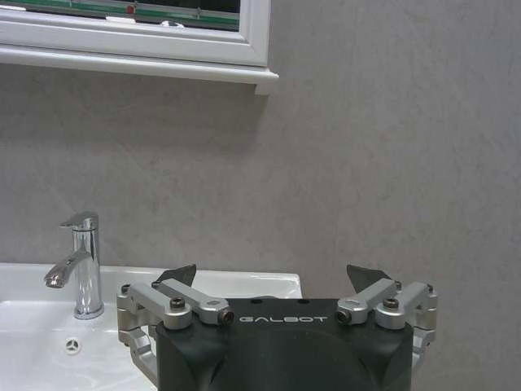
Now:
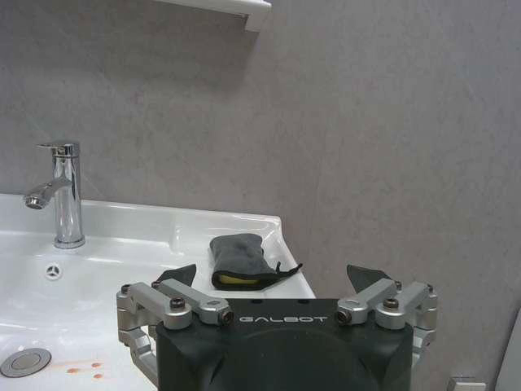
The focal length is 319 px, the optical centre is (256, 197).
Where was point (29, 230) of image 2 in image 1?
[50, 299]
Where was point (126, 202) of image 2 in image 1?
[144, 266]
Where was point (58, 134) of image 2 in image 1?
[78, 204]
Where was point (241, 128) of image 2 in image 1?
[255, 187]
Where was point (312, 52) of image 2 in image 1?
[321, 110]
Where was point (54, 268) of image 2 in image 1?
[73, 342]
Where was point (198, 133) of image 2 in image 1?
[212, 195]
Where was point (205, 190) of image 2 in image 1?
[222, 250]
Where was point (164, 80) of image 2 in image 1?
[178, 146]
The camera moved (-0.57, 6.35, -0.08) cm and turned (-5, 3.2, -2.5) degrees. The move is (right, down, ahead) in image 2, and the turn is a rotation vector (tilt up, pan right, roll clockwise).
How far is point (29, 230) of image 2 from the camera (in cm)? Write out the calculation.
In image 1: (50, 299)
Lens distortion: small
Without the rotation = (50, 299) rotated by (5, -3.2, 2.5) degrees = (25, 263)
Disparity in y = 263 - 230 = 33 px
Pixels from centre = 263 - 197 = 66 px
Depth = (focal length * move down - pixels from centre * move ahead) / disparity = (319 * 6.35 - 66 * (-0.08)) / 33 = (2025.65 - (-5.28)) / 33 = 2030.93 / 33 = 61.5 cm
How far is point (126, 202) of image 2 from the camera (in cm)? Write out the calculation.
In image 1: (144, 266)
Lens distortion: small
Without the rotation = (144, 266) rotated by (5, -3.2, 2.5) degrees = (123, 233)
Disparity in y = 233 - 202 = 31 px
Pixels from centre = 233 - 197 = 36 px
Depth = (focal length * move down - pixels from centre * move ahead) / disparity = (319 * 6.35 - 36 * (-0.08)) / 31 = (2025.65 - (-2.88)) / 31 = 2028.53 / 31 = 65.4 cm
